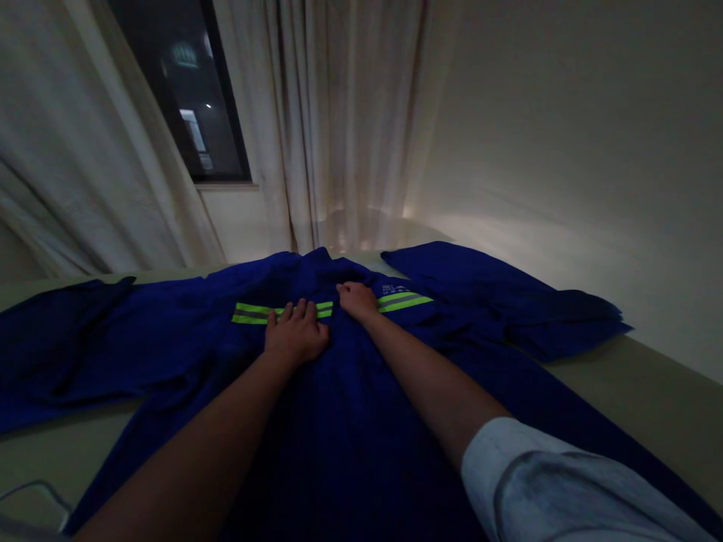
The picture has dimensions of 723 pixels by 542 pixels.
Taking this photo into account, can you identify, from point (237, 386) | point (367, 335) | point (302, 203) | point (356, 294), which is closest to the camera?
point (237, 386)

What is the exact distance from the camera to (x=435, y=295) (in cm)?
52.7

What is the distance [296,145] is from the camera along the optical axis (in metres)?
1.04

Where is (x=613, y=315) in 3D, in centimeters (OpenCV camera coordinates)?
(54.7, 12.7, 52.2)

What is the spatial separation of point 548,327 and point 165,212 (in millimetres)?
1457

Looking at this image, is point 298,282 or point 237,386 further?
point 298,282

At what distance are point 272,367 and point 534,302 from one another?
0.51 metres

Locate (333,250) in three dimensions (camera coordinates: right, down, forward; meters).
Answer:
(-0.198, -0.192, 1.671)

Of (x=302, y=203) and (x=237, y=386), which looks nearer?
(x=237, y=386)

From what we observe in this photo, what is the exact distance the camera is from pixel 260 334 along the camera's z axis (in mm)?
424

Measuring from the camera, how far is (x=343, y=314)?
47.8 cm

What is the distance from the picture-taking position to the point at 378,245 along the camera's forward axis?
1633 millimetres

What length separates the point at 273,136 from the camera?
100.0cm

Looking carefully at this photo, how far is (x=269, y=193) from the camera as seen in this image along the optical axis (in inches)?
45.35

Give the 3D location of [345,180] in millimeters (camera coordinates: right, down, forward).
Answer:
(-89, -682, 1307)

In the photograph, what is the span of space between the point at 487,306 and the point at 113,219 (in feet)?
5.07

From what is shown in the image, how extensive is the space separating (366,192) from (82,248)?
144.8 centimetres

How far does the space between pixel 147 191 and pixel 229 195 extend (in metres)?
0.36

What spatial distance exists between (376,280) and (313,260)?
169 millimetres

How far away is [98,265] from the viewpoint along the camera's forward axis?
109.3cm

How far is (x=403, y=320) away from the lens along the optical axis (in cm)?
47.2

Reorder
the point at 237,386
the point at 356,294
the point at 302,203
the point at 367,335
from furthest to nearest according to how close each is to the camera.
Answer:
the point at 302,203, the point at 356,294, the point at 367,335, the point at 237,386
